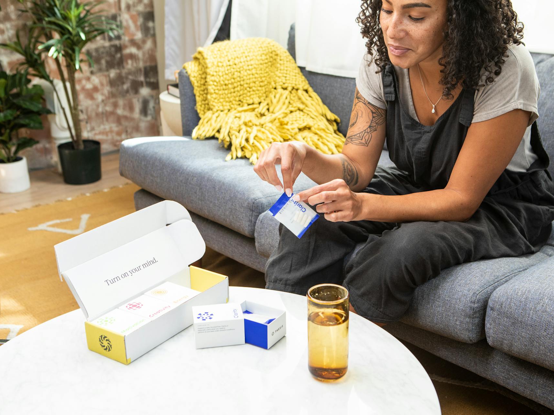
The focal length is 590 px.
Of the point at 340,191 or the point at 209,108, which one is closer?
the point at 340,191

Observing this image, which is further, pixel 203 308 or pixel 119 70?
pixel 119 70

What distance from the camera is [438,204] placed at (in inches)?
49.9

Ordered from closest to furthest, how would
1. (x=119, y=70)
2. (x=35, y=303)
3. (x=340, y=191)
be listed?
(x=340, y=191) < (x=35, y=303) < (x=119, y=70)

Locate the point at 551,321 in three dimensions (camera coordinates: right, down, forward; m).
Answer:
(0.50, 0.21, 1.06)

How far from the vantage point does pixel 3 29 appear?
9.89 ft

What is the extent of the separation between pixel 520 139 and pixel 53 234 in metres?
1.87

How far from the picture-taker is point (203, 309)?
0.97 metres

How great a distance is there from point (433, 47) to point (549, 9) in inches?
32.0

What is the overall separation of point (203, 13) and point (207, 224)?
1.60 m

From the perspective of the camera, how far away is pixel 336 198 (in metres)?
1.15

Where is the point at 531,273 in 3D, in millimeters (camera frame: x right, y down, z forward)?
(518, 135, 1190)

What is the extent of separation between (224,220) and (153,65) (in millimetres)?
2205

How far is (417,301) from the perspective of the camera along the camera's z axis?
4.02 ft

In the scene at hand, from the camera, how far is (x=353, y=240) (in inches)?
54.2

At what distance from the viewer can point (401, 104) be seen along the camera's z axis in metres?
1.43

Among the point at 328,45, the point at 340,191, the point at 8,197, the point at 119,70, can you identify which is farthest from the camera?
the point at 119,70

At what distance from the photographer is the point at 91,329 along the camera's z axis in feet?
3.04

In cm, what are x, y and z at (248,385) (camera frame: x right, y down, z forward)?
(-4, 26, 85)

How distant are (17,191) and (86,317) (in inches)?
88.5

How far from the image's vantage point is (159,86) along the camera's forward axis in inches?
147

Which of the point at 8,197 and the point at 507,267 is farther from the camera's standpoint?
the point at 8,197

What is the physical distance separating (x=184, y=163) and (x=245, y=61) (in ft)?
1.60
